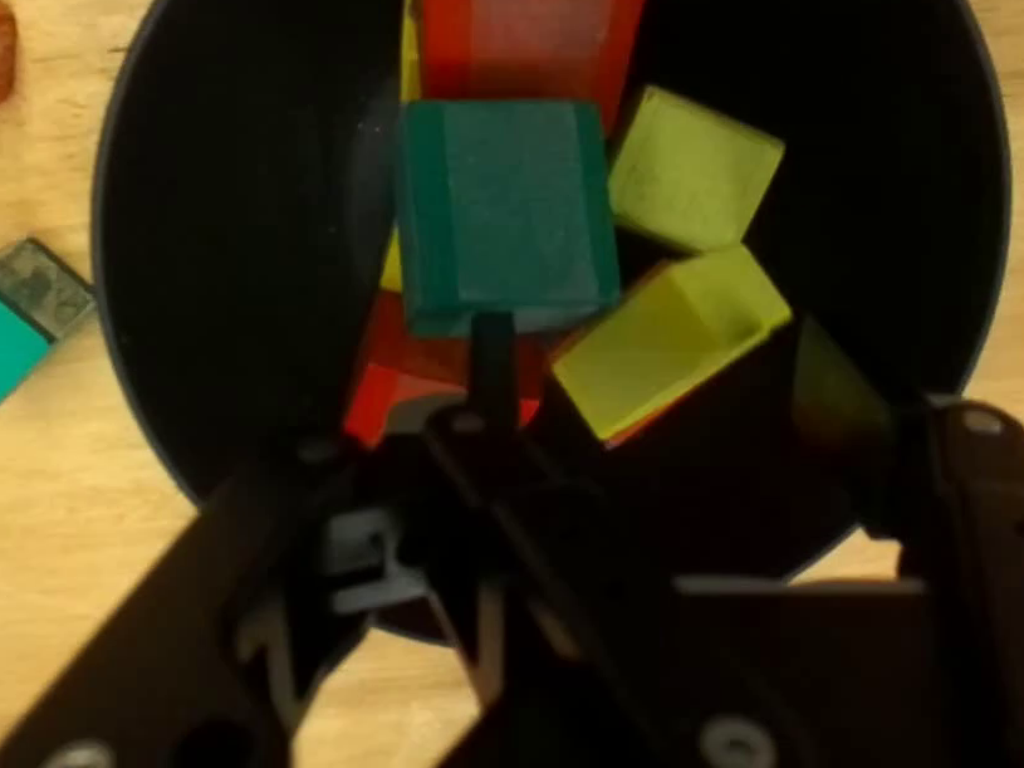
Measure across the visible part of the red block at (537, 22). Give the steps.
Physical size: about 4.1 cm
Edges: (416, 0), (635, 40)
Apparent size = sqrt((635 - 416)^2 + (40 - 0)^2) = 223 px
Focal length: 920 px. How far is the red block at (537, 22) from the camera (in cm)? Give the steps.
Distance = focal length * physical size / apparent size = 920 * 4.1 / 223 = 16.9 cm
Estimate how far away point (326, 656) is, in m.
0.113
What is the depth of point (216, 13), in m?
0.168
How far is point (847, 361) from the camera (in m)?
0.144
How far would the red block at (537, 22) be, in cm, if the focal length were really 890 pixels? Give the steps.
Distance = focal length * physical size / apparent size = 890 * 4.1 / 223 = 16.4 cm
